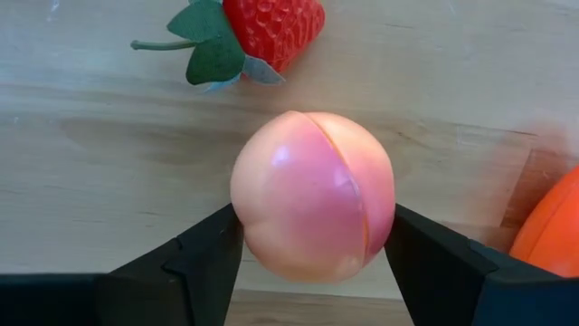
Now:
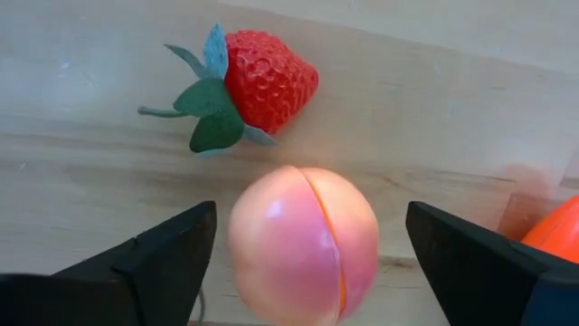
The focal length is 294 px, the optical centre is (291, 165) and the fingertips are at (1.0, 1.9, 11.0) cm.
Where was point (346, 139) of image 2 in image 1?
[356, 86]
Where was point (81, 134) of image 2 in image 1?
[76, 84]
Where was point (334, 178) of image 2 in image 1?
[343, 120]
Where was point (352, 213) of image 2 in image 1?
[366, 151]
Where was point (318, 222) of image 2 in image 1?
[330, 161]
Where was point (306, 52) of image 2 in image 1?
out of view
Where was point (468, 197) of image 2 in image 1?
[484, 153]
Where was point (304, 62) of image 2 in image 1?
out of view
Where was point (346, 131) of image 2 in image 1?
[356, 78]
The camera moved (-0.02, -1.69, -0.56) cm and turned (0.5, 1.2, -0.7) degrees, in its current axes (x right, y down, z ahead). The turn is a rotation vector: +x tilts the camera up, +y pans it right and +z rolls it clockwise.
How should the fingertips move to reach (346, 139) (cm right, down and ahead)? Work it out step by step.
Match in image 1: (356, 86)
Lens distortion: small
With the camera's turn undone = (356, 86) rotated by (-0.5, -1.2, 0.7) degrees = (350, 90)
Shift in y = 90 − 139 = -49 px
Pixels from centre = 90 − 165 = -75 px
Depth = (focal length × move down − pixels from centre × move ahead) / shift = (294 × (-1.69) − (-75) × (-0.56)) / (-49) = (-496.86 − 42) / (-49) = -538.86 / (-49) = 11.0 cm
Right of the camera = (x − centre x) × depth / focal length = (346 − 291) × 11.0 / 294 = 2.1 cm
Down from the camera = (y − centre y) × depth / focal length = (139 − 165) × 11.0 / 294 = -1.0 cm
Offset = (right, down, depth) − fingertips = (2.1, -1.0, 11.0) − (1.0, 1.9, 11.0) = (1.1, -2.9, 0.0) cm
Would closing now pinch that exact spot? no
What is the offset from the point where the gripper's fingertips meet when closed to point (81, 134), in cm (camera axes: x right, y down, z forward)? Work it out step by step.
Match in image 1: (76, 84)
Lens distortion: small
With the camera's turn undone = (76, 84) rotated by (-0.5, -1.2, 0.7) degrees = (68, 83)
Shift in y = 83 − 134 = -51 px
Pixels from centre = 83 − 165 = -82 px
Depth = (focal length × move down − pixels from centre × move ahead) / shift = (294 × (-1.69) − (-82) × (-0.56)) / (-51) = (-496.86 − 45.92) / (-51) = -542.78 / (-51) = 10.6 cm
Right of the camera = (x − centre x) × depth / focal length = (81 − 291) × 10.6 / 294 = -7.6 cm
Down from the camera = (y − centre y) × depth / focal length = (134 − 165) × 10.6 / 294 = -1.1 cm
Offset = (right, down, depth) − fingertips = (-7.6, -1.1, 10.6) − (1.0, 1.9, 11.0) = (-8.6, -3.0, -0.4) cm
Would closing now pinch that exact spot? no
